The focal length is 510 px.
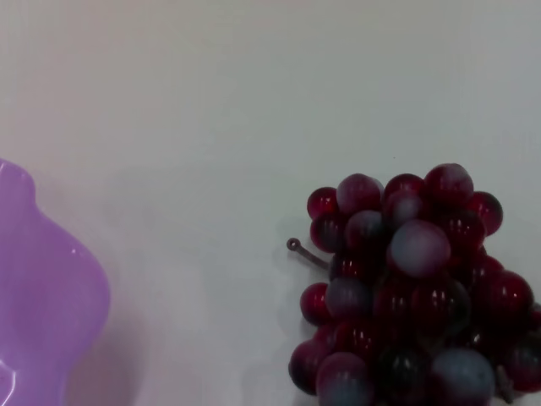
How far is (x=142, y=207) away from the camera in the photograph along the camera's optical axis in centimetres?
28.1

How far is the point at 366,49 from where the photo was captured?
1.250ft

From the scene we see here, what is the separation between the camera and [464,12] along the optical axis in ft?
1.355

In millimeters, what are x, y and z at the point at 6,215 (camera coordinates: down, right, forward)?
(5, -114, 218)

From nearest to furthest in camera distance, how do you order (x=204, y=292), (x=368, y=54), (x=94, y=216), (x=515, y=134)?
(x=204, y=292) < (x=94, y=216) < (x=515, y=134) < (x=368, y=54)

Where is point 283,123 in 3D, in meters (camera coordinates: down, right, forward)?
(-0.051, 0.005, 0.327)

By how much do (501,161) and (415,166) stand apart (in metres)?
0.051

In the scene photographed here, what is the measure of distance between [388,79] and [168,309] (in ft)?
0.724

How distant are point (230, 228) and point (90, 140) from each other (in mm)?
112

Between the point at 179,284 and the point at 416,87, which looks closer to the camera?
the point at 179,284

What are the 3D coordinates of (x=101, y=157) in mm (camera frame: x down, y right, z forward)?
(-28, -104, 306)

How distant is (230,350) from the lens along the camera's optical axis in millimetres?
227

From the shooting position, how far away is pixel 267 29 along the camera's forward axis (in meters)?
0.398

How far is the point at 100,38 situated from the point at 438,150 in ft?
0.853

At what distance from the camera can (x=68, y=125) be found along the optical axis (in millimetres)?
324

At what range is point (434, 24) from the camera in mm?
403

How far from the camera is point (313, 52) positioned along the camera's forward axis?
1.243ft

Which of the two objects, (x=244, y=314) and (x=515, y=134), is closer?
(x=244, y=314)

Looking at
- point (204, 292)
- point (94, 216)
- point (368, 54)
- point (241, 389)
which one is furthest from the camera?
point (368, 54)

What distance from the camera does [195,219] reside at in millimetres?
276

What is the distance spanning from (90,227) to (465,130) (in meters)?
0.230

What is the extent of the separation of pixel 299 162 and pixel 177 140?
3.02 inches
